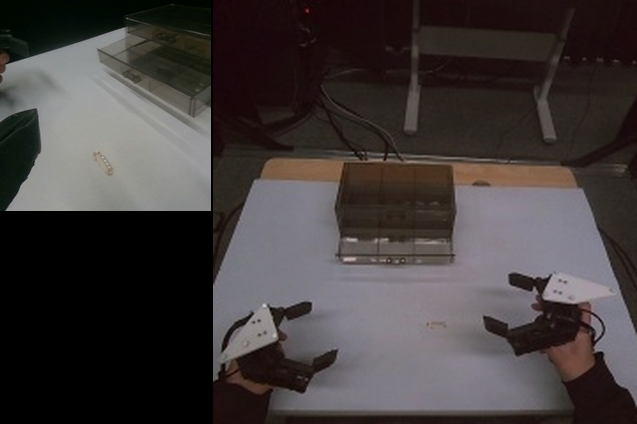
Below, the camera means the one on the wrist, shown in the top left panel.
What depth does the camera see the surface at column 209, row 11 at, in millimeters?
355 mm
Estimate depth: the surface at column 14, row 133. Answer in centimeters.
6.8 cm
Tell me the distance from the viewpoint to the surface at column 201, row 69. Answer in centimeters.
27.8 cm
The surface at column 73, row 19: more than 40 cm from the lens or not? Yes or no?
yes
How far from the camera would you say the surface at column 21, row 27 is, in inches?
21.2 in
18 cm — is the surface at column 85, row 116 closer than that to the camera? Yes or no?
no
